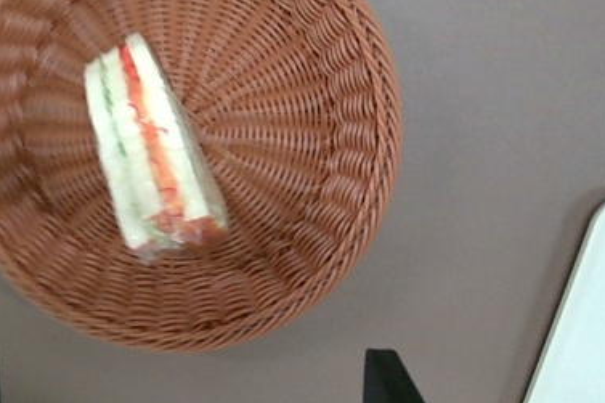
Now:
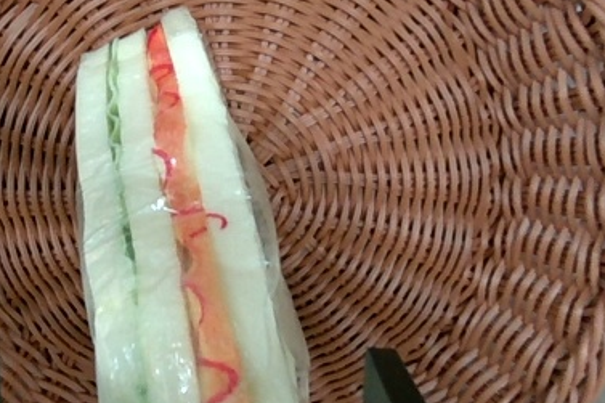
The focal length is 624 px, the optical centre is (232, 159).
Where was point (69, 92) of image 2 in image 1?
[80, 87]
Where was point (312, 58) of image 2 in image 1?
[211, 50]
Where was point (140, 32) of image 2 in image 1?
[115, 49]
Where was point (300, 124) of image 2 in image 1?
[210, 87]
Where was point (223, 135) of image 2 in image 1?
[161, 92]
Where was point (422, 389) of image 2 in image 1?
[303, 229]
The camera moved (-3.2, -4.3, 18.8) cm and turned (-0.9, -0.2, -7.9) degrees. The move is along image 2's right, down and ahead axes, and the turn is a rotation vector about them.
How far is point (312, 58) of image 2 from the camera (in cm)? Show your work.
Same point in image 1: (211, 50)
Lens distortion: small
Without the rotation = (211, 50) rotated by (0.9, 0.2, 7.9) degrees = (229, 38)
Disparity in x = 229 − 312 = -83 px
Pixels from centre = 229 − 232 = -3 px
Depth = (focal length × move right − pixels from centre × move ahead) ÷ disparity = (624 × (-3.2) − (-3) × 18.8) ÷ (-83) = (-1996.8 − (-56.4)) ÷ (-83) = -1940.4 ÷ (-83) = 23.4 cm
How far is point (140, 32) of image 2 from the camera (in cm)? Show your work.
Same point in image 1: (115, 49)
Lens distortion: small
Without the rotation = (115, 49) rotated by (0.9, 0.2, 7.9) degrees = (134, 24)
Disparity in y = 24 − 32 = -8 px, too small to triangulate
Depth by eye ≈ 20.1 cm
